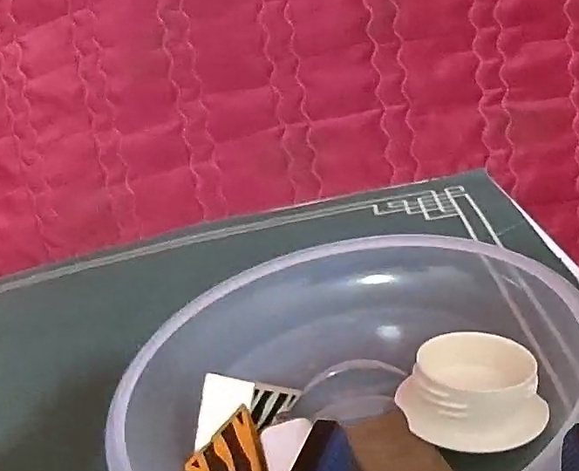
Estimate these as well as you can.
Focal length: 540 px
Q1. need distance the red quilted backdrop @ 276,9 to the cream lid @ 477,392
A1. 0.417 m

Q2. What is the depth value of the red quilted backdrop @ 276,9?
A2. 0.486 m

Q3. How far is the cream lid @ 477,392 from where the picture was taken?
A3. 0.183 m

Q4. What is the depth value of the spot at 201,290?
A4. 0.411 m

